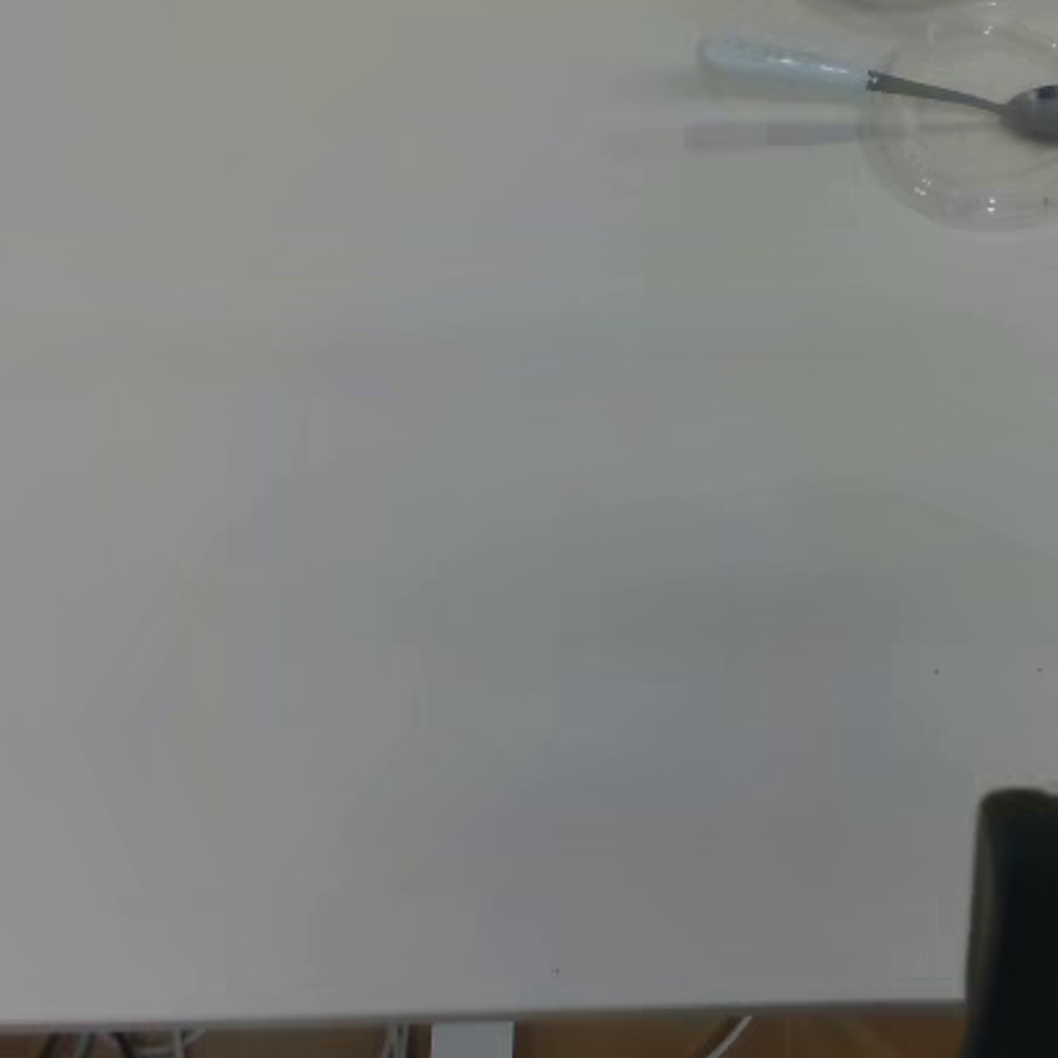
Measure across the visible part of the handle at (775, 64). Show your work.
True size: about 6.4 cm
Edges: (698, 49), (866, 83)
Size in the image = sqrt((866 - 698)^2 + (83 - 49)^2) = 171 px
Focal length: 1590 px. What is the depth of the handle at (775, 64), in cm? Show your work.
Distance = focal length * true size / size in the image = 1590 * 6.4 / 171 = 59.5 cm
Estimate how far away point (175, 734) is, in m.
0.491
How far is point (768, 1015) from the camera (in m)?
0.470
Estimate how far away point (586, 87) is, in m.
0.592
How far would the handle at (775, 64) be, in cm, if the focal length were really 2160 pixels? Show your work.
Distance = focal length * true size / size in the image = 2160 * 6.4 / 171 = 80.8 cm
